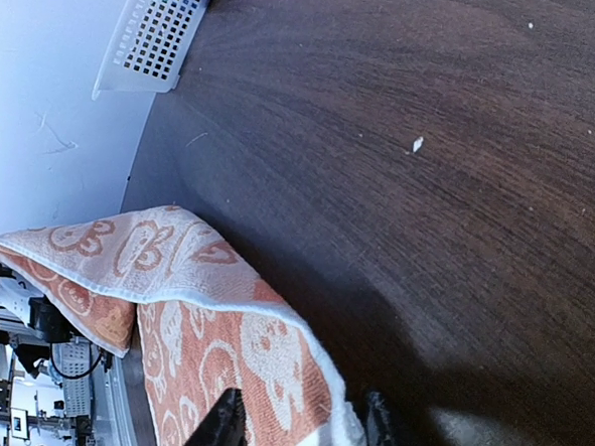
Say the depth of the surface at 386,29.
[A] 12.1 centimeters [B] 6.3 centimeters
Answer: [A]
How far is the surface at 162,421 from the surface at 173,80?
[A] 40.1 centimeters [B] 19.6 centimeters [C] 9.6 centimeters
Answer: [A]
Next: the surface at 465,69 or the surface at 283,416, which is closer to the camera?
[A] the surface at 465,69 [B] the surface at 283,416
Answer: [A]
